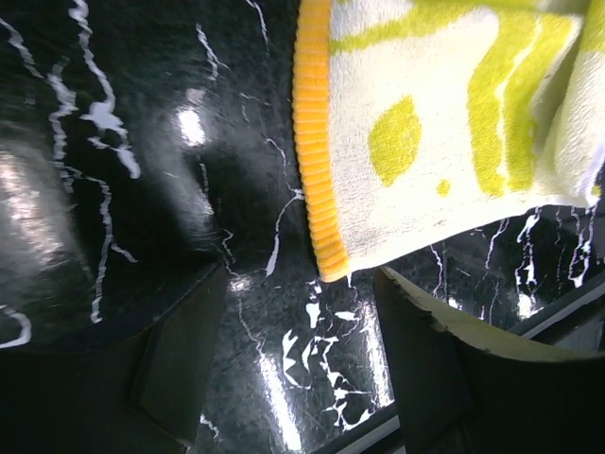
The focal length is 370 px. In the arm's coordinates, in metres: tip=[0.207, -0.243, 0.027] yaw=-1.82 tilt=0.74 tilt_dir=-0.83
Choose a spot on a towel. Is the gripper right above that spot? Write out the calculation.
Towel: pixel (450, 115)
Spot straight below the gripper: (280, 263)
Gap right in the image ≈ 0.088 m
Gap up in the image ≈ 0.066 m
Image right, in the arm's axes = (cos(yaw), sin(yaw)) = (cos(-1.82), sin(-1.82)) = (-0.247, -0.969)
Image up, in the arm's axes = (-sin(yaw), cos(yaw)) = (0.969, -0.247)
Move = gap right * image right + gap up * image up = 0.088 * (-0.247, -0.969) + 0.066 * (0.969, -0.247) = (0.042, -0.102) m
Target = tip + move = (0.207, -0.243) + (0.042, -0.102) = (0.249, -0.345) m
Distance to move = sqrt(0.042^2 + (-0.102)^2) = 0.110 m
Lined up (within 0.02 m)? 0.110 >= 0.02, so no
